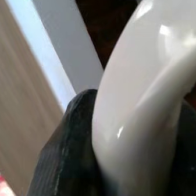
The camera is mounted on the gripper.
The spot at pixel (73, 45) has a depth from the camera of 33.2 in.
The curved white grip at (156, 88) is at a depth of 3.2 in.
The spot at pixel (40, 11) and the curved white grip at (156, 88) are 31.4 in apart.
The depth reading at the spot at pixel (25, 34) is 41.4 in.
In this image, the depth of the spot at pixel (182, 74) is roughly 3.0 in.
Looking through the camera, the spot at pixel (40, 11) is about 31.2 in away.
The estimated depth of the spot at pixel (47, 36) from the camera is 32.1 in.
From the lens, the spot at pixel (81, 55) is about 33.8 in away.
